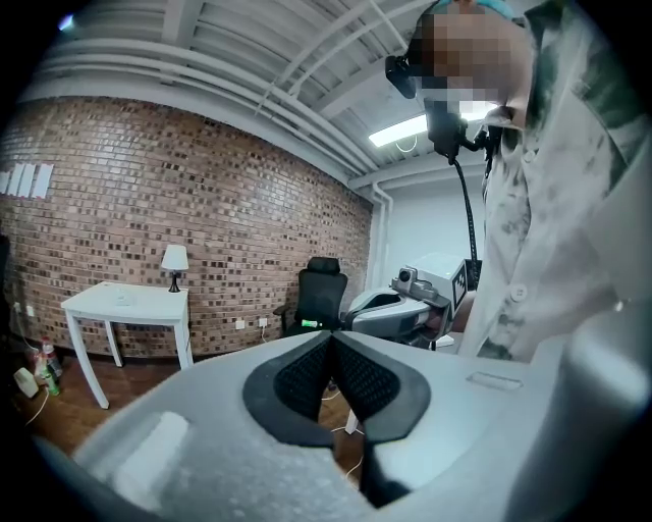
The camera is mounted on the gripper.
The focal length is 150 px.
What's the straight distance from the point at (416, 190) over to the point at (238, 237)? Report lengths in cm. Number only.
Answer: 263
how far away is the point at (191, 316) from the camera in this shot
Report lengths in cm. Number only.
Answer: 104
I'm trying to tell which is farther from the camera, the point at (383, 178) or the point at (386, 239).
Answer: point at (386, 239)
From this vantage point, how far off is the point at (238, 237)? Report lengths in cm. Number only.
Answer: 133
